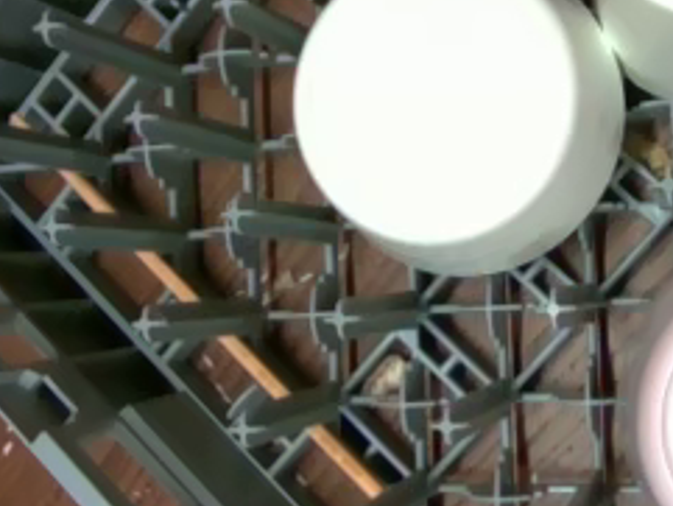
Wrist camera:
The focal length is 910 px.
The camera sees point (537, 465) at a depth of 36.9 centimetres.
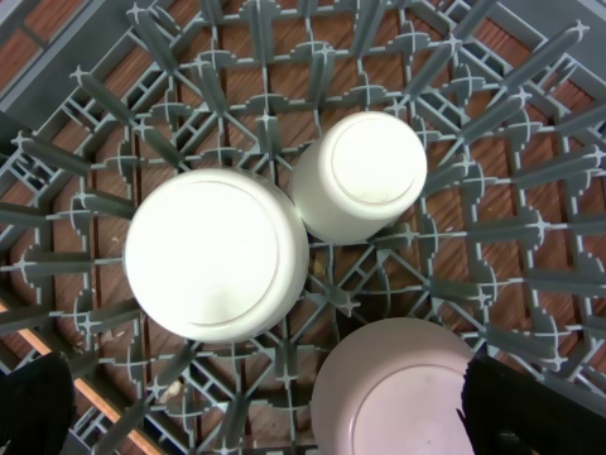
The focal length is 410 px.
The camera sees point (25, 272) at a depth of 27.2 centimetres.
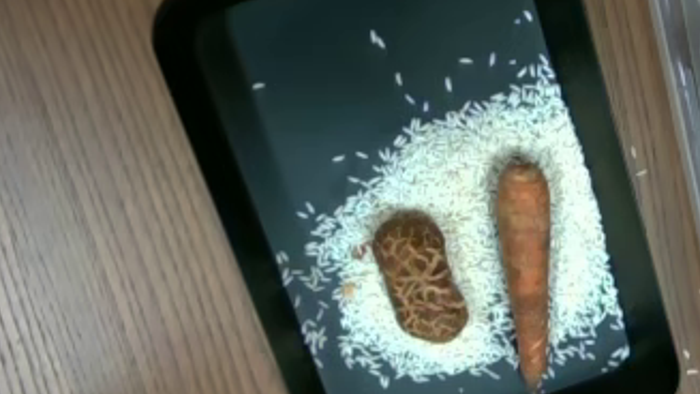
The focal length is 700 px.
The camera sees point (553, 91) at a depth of 34.7 centimetres.
